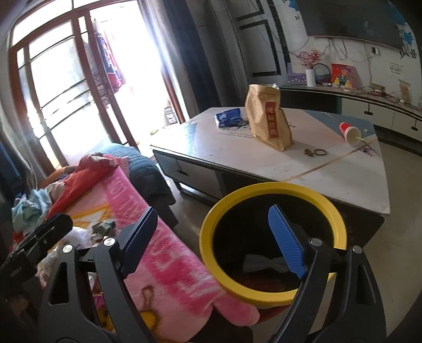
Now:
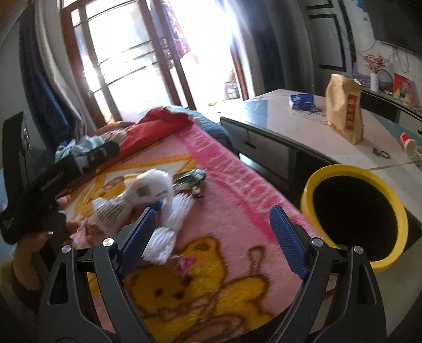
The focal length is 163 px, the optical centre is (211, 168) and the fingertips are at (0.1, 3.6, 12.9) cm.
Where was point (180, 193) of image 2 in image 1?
[96, 243]
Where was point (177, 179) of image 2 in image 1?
[95, 229]
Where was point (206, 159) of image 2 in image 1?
[118, 207]
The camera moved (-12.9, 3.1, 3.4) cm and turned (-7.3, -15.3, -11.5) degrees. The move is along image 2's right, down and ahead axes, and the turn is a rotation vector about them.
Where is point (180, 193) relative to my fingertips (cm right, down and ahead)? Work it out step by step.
In image 1: (96, 243)
Lens distortion: too large to triangulate
Estimated depth ≈ 28.8 cm
Right of the camera ≈ -5.6 cm
Down from the camera ≈ 4.7 cm
From the fingertips = (right, down, depth) - fingertips = (-5.6, 4.7, 28.8) - (0.1, 3.6, 12.9) = (-5.7, 1.1, 15.9) cm
Is that point where the fingertips would close? no
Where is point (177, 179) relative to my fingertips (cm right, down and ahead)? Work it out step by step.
In image 1: (95, 229)
Lens distortion: too large to triangulate
Estimated depth ≈ 31.6 cm
Right of the camera = (x - centre x) · depth / focal length = (177 - 211) · 31.6 / 163 = -6.6 cm
Down from the camera = (y - centre y) · depth / focal length = (179 - 168) · 31.6 / 163 = 2.1 cm
From the fingertips = (right, down, depth) - fingertips = (-6.6, 2.1, 31.6) - (0.1, 3.6, 12.9) = (-6.7, -1.5, 18.7) cm
Is that point where the fingertips would close? no
